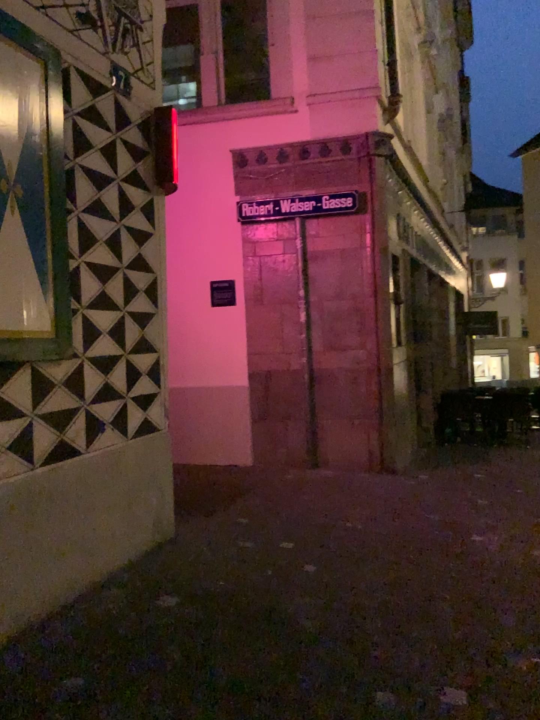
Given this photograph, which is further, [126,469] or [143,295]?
[143,295]

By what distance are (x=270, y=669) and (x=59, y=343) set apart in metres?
1.84

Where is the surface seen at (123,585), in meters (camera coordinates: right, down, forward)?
(-0.79, 1.27, 3.25)

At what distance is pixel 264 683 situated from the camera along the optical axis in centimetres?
232

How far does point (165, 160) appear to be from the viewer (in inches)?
163

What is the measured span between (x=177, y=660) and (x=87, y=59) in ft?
10.3

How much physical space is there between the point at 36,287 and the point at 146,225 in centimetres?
125

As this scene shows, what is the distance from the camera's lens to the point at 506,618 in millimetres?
2812

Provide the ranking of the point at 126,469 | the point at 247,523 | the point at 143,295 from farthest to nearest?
1. the point at 247,523
2. the point at 143,295
3. the point at 126,469

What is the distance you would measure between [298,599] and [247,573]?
0.44 metres

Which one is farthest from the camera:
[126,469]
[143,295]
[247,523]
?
[247,523]

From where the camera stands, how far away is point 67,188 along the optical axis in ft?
10.3

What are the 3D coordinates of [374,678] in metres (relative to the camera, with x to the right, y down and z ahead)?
(0.41, 1.28, 2.34)

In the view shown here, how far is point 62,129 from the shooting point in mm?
3084

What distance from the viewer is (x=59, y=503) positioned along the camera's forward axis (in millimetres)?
3043

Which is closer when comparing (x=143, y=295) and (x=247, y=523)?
(x=143, y=295)

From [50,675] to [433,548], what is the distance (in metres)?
2.37

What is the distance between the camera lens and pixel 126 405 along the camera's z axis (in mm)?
3693

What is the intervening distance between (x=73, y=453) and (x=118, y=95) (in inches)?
84.1

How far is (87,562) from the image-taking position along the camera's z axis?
10.6ft

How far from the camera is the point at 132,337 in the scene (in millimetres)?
3756

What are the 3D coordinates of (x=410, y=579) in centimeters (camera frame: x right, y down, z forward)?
(78, 125, 330)
